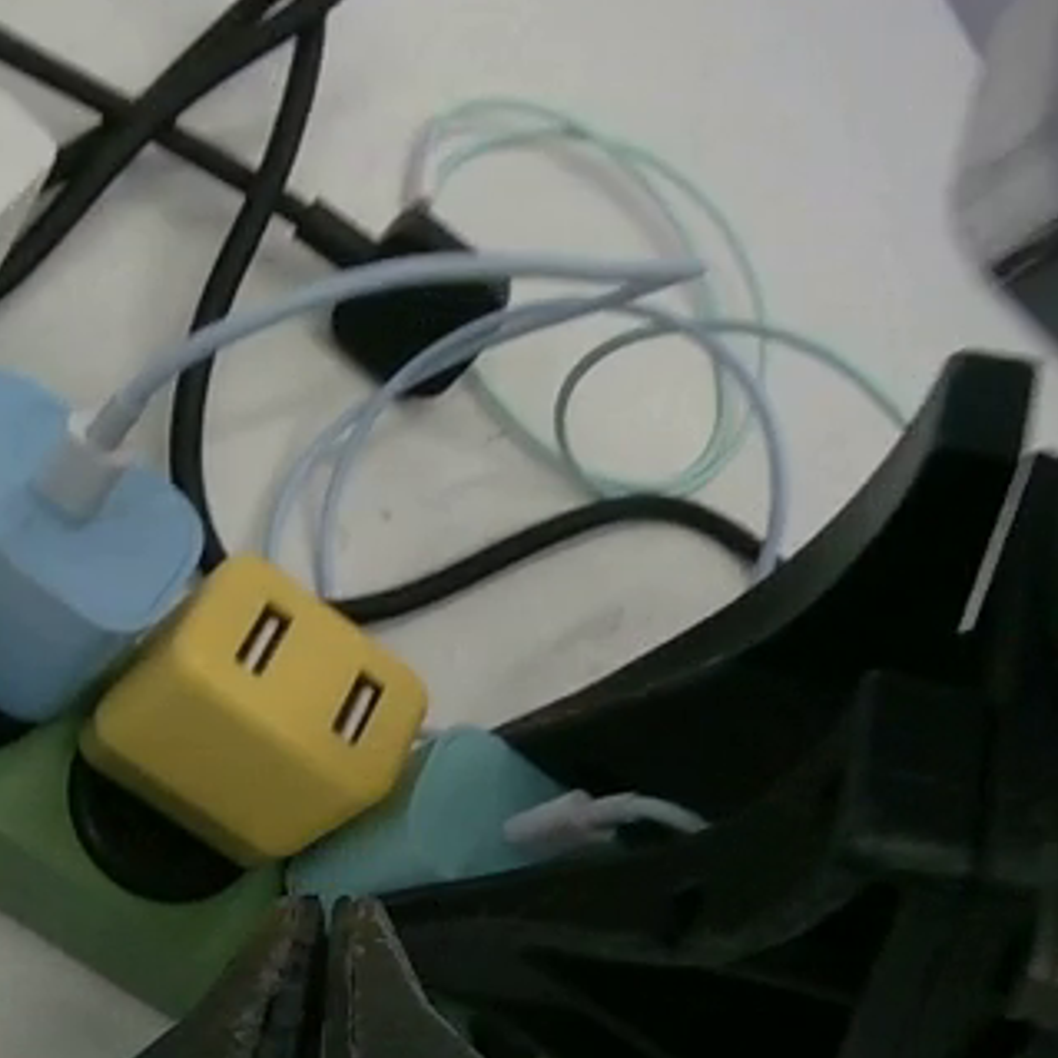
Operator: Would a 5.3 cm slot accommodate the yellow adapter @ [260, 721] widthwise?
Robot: yes
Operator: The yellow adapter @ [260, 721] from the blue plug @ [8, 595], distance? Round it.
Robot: 4 cm
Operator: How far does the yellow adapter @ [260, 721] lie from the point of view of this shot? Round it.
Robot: 19 cm
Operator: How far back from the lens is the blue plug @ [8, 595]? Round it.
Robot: 18 cm
